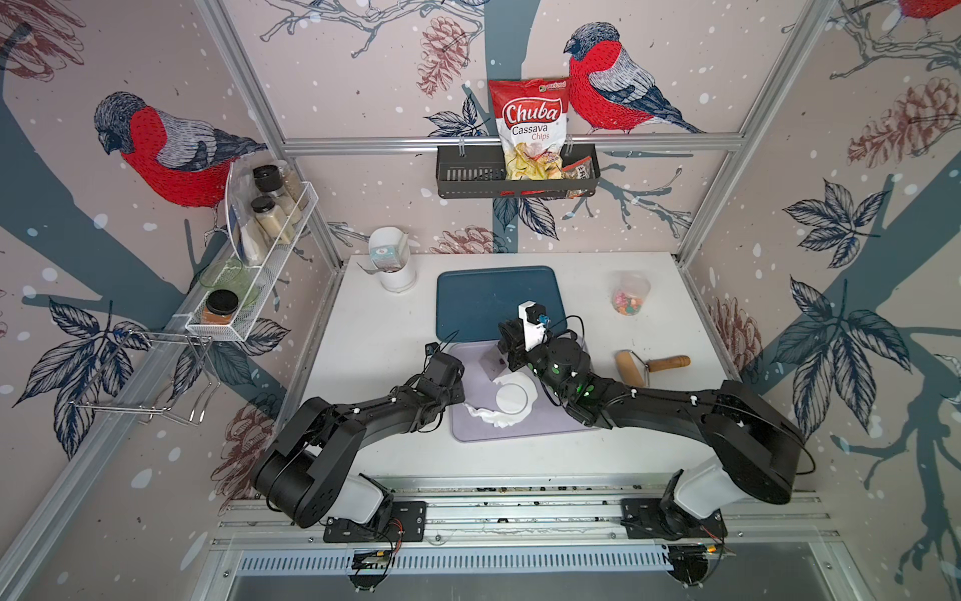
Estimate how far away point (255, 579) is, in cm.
70.4
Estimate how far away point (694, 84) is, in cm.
86.5
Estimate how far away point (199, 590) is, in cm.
68.7
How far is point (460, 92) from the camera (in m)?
0.88
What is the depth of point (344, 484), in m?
0.47
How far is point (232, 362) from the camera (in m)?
0.80
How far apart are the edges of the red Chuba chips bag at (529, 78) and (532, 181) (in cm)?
21.7
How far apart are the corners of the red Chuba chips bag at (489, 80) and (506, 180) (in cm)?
21.8
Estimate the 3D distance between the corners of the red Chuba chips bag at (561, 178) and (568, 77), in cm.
21.2
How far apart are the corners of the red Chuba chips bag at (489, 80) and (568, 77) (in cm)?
17.3
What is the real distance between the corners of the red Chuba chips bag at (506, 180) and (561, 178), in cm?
13.4
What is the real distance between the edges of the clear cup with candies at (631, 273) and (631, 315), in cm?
12.9
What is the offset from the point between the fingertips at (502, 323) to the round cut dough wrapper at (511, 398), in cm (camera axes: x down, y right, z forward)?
19.9, 2.7, 11.2
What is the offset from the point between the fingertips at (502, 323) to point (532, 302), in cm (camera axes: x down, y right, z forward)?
-5.0, 5.5, -10.0
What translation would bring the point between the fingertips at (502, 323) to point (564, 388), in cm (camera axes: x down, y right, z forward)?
10.2, 10.8, -14.7
